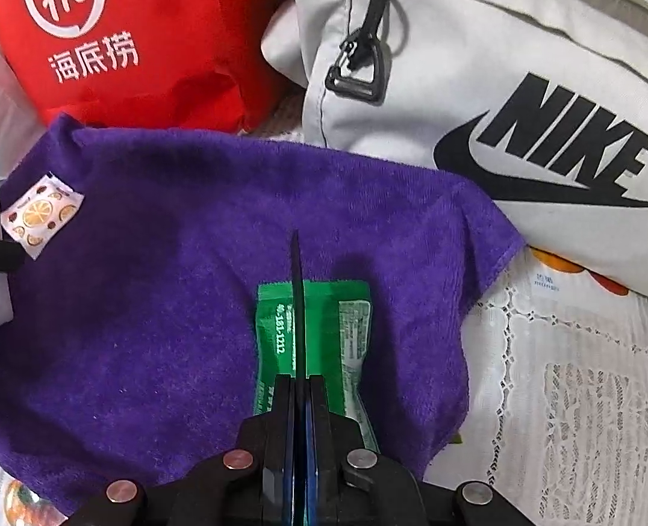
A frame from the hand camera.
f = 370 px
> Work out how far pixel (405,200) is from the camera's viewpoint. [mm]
182
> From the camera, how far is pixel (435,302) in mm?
145
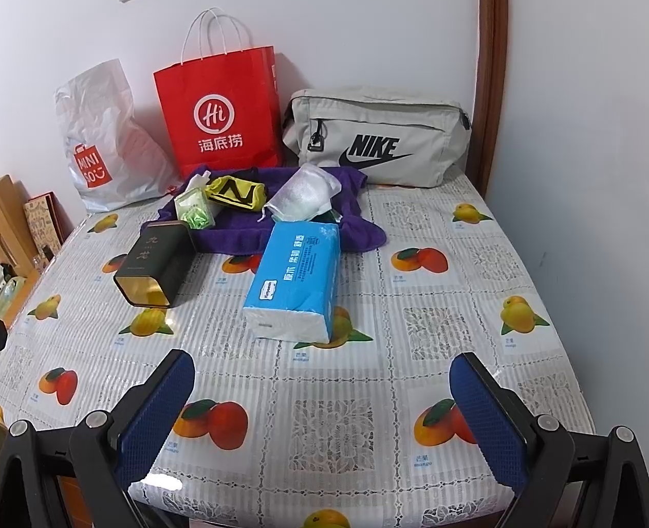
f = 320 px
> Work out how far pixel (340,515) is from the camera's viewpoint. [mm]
212
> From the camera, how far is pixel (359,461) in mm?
248
